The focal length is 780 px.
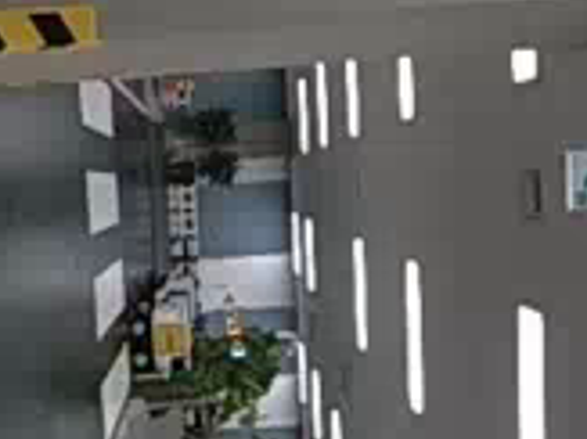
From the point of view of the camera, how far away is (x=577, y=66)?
3.634m

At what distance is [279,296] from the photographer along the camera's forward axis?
1239.4 cm

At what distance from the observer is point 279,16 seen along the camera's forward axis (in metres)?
2.056

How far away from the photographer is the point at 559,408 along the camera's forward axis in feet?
13.051

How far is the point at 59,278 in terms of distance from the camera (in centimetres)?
525.4

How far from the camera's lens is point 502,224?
462.6 centimetres

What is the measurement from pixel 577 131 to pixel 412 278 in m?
3.162

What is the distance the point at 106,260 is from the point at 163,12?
220.58 inches

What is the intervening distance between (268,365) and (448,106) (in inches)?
198.14

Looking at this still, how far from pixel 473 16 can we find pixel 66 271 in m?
3.957

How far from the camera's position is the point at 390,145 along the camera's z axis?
285.40 inches

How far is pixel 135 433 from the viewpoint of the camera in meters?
7.827

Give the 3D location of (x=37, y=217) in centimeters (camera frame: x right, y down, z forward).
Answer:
(-160.7, -1.3, 473.8)

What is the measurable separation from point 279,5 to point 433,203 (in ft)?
13.398

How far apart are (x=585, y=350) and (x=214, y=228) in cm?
915.8

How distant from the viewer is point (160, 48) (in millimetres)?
2259

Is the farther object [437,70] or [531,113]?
[437,70]

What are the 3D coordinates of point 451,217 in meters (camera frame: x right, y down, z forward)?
(1.063, -0.006, 5.589)

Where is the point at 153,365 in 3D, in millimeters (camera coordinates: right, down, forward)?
(-1647, 1703, 8917)
